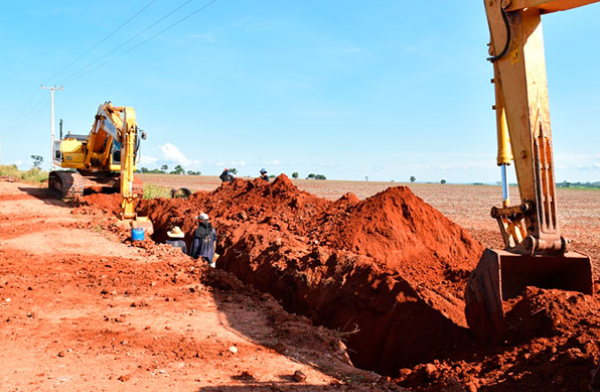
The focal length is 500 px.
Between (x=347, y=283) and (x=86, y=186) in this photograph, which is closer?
(x=347, y=283)

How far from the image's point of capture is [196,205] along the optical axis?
1662cm

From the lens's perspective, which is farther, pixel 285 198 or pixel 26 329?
pixel 285 198

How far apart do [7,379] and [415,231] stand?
7966mm

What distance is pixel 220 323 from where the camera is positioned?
252 inches

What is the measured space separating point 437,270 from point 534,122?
14.9ft

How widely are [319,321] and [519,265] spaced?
311 centimetres

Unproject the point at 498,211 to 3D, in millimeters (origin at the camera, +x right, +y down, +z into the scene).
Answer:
(2368, 179, 6020)

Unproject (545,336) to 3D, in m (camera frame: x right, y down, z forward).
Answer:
(2.34, 1.34, 4.86)

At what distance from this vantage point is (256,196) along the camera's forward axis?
15.5 metres

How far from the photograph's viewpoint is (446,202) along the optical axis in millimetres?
38885

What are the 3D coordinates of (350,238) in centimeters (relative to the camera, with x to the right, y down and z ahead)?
(102, 85, 1006)

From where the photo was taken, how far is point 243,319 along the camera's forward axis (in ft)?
21.9

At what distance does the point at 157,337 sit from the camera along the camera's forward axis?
5707 millimetres

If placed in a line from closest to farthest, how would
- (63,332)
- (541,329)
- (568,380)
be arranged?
1. (568,380)
2. (541,329)
3. (63,332)

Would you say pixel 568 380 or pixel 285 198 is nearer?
pixel 568 380

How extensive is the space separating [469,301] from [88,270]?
6.57 metres

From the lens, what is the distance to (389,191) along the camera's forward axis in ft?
37.5

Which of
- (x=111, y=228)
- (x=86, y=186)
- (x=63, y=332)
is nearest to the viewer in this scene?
(x=63, y=332)

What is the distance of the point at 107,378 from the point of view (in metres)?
4.56

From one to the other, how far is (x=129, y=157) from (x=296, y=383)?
11.9 meters

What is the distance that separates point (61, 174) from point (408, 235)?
1649 cm

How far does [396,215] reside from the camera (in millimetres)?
10728
